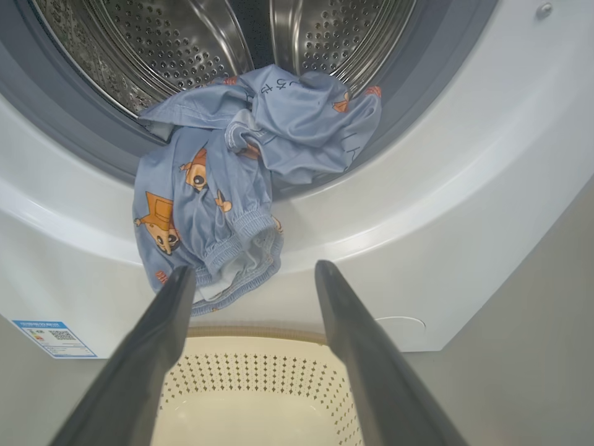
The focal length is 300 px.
Relative to the washing machine at 425,216, the spot at pixel 58,384 is further back by 128 mm.
Measured from the camera, the farther of the spot at pixel 268,122 and the small blue-and-white label sticker at 54,338 is the small blue-and-white label sticker at 54,338.
Taking the spot at pixel 396,207 as the reference, the spot at pixel 256,303 is farther away by 58 mm.
The depth of the light blue clothes at 239,174 is 196 mm.
The spot at pixel 289,123 has a depth from the camera of 214 mm.
Out of the spot at pixel 246,41 and the spot at pixel 538,158, closest to the camera is the spot at pixel 538,158.
The Euclidean distance from the light blue clothes at 239,174 to the washing machine at 425,216 measures 152 mm.
